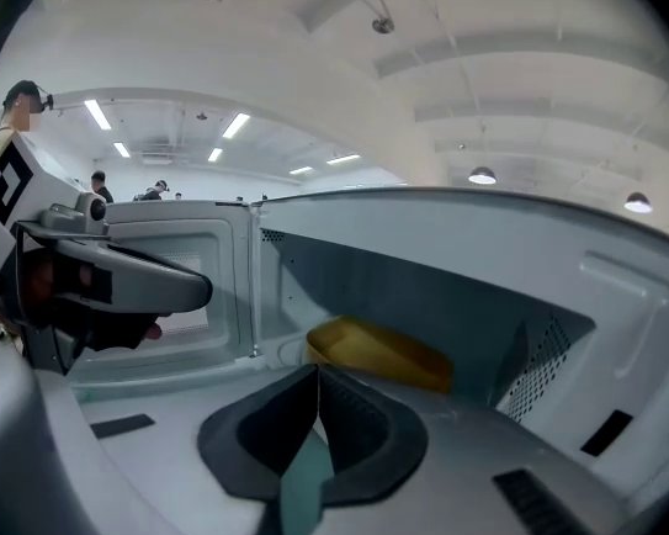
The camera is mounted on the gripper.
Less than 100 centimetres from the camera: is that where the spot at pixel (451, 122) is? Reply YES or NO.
NO

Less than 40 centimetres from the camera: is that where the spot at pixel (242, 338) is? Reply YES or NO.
YES

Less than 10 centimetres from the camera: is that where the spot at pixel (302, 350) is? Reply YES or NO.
NO

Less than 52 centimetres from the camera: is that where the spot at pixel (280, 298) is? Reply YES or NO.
YES

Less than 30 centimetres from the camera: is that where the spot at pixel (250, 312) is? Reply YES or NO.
YES

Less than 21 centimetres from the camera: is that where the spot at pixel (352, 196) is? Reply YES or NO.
YES

